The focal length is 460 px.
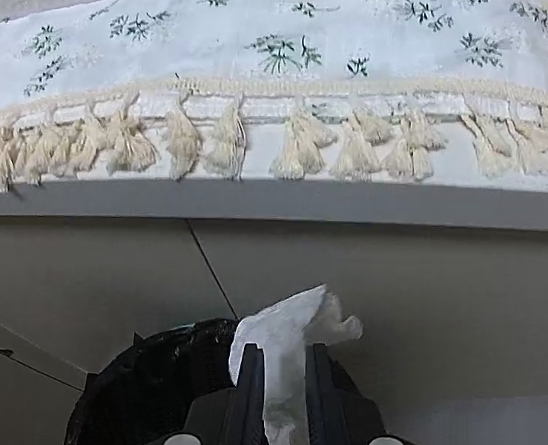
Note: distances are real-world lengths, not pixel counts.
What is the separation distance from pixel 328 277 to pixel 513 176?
17.6cm

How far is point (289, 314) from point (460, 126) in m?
0.14

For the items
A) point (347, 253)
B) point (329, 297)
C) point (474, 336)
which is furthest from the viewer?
point (474, 336)

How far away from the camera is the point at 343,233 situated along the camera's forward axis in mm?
294

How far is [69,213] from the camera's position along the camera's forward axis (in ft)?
0.88

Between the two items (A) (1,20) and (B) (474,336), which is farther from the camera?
(B) (474,336)

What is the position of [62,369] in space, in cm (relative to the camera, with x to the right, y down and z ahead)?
(-43.2, 29.3, 82.5)

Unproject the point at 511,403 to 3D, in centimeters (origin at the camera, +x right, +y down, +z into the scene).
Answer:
(53.8, 40.6, 87.8)

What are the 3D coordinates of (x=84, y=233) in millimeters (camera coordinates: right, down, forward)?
(-146, 7, 330)

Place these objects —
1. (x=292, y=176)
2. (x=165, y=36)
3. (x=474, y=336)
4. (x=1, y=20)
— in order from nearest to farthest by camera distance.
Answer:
(x=292, y=176) → (x=165, y=36) → (x=1, y=20) → (x=474, y=336)

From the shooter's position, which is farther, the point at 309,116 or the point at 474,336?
the point at 474,336

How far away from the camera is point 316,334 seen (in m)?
0.15

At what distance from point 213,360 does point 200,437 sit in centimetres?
36.9

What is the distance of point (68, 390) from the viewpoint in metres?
0.84

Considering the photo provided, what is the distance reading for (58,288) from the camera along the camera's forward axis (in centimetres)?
45.4

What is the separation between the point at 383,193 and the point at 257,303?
22.5 cm

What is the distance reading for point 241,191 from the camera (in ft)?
0.76

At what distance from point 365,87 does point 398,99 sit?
1.9 centimetres

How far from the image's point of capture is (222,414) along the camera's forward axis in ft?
0.29

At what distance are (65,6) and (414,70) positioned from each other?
29.3 cm

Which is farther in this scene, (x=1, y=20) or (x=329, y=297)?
(x=1, y=20)

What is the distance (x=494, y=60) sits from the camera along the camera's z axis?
23.0 cm

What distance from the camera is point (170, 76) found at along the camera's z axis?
0.819 feet
